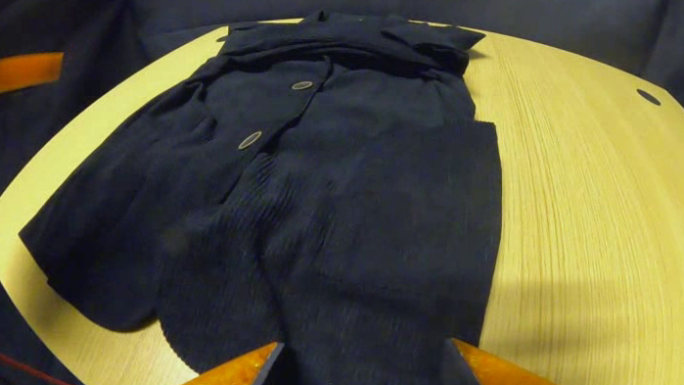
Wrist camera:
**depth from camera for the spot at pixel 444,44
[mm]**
305 mm

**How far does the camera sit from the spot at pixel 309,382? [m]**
0.124 m

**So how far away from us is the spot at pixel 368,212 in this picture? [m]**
0.188 m

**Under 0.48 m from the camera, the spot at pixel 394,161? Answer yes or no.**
Yes

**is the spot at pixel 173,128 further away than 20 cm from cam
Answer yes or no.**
Yes

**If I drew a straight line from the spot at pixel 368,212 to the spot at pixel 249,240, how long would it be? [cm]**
7.1 cm

